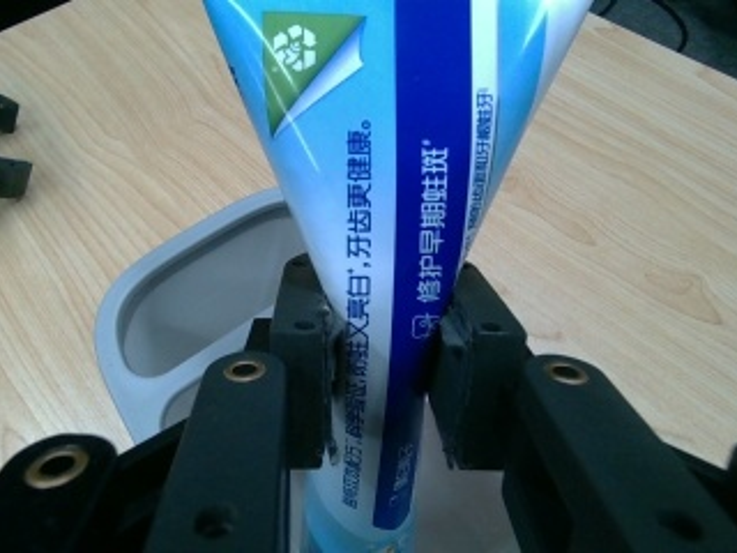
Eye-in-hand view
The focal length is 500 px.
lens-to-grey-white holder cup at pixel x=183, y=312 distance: 5.6 inches
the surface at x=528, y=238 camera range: 10.8 inches
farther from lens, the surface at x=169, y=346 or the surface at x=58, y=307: the surface at x=58, y=307
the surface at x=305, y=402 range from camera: 3.1 inches
